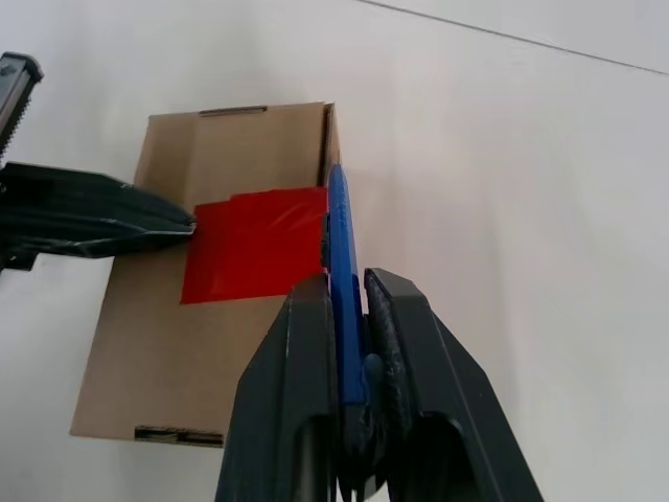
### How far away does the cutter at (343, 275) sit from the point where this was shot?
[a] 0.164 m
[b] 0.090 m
b

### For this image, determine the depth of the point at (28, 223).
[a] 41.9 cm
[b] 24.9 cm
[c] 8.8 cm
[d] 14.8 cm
d

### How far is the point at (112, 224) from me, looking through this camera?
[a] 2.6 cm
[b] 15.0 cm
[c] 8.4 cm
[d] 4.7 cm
b

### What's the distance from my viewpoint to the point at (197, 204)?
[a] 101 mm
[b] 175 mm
b

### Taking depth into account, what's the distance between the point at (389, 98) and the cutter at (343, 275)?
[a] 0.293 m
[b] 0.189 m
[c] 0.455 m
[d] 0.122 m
b

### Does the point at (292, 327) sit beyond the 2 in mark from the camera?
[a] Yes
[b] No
a

